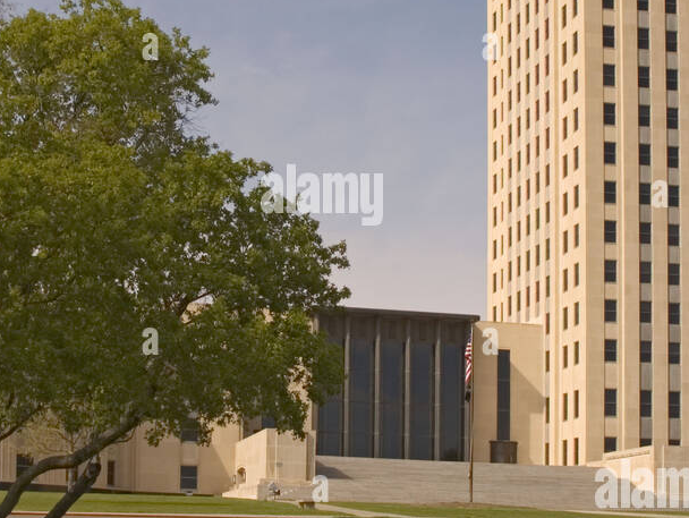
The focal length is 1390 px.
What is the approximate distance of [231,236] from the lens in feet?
90.5

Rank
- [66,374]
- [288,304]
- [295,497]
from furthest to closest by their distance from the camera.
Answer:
[295,497]
[288,304]
[66,374]

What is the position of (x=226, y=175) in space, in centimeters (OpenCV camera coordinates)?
(-233, -165, 2714)

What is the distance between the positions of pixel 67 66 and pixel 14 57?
5.81ft

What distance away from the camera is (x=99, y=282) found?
78.2 feet

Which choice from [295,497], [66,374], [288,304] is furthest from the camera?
[295,497]

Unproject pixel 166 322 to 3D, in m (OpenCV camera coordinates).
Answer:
(-3.27, 1.16, 25.37)

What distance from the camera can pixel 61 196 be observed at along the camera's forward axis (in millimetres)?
23899

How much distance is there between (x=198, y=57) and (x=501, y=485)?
5017 cm

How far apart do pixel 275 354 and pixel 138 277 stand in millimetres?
3022

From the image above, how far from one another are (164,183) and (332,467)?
49.7 m

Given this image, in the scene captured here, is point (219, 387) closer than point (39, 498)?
Yes

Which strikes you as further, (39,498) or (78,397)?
(39,498)

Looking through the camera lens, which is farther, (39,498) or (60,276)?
(39,498)

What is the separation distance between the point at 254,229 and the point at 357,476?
48.2 m

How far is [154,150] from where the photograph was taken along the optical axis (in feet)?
102

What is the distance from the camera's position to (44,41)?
29317 millimetres

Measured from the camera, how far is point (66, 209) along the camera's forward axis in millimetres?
23669

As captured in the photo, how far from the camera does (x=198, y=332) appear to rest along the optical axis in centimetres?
2563

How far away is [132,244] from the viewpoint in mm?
24269

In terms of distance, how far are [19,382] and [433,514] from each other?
3118 cm

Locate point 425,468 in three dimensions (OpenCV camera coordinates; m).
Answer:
(4.52, 11.71, 77.62)

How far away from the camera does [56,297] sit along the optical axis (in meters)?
24.3
